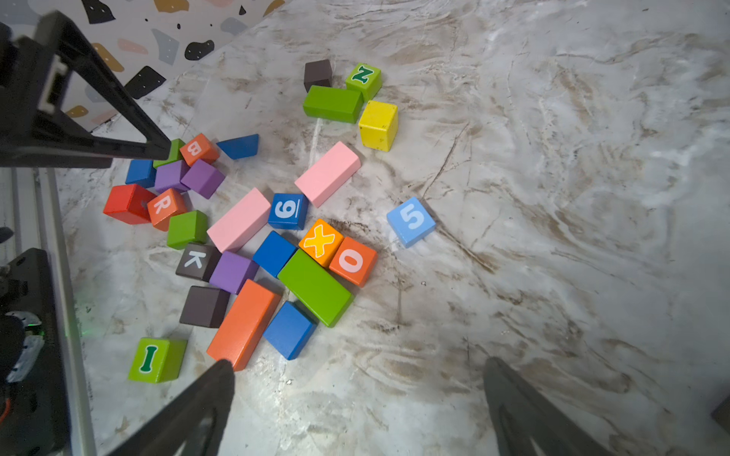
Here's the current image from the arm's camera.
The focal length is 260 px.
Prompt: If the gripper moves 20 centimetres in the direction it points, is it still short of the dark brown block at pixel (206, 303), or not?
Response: no

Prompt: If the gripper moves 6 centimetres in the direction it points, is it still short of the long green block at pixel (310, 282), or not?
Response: yes

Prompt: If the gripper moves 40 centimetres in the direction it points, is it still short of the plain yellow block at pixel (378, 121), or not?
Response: no

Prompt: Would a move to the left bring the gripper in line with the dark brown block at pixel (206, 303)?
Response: yes

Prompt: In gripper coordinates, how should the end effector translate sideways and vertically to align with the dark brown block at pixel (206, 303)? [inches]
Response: The sideways and vertical offset from the gripper's axis to the dark brown block at pixel (206, 303) is 5.1 inches left and 2.4 inches down.

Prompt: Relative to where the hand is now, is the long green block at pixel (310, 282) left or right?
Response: Left, I think.

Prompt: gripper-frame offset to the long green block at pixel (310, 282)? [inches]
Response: The fingertips will meet the long green block at pixel (310, 282) after a gripper-frame move of 1.6 inches left, 1.6 inches down and 4.0 inches forward.

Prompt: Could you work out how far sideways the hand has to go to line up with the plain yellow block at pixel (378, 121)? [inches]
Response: 0.6 inches right to line up with the plain yellow block at pixel (378, 121).

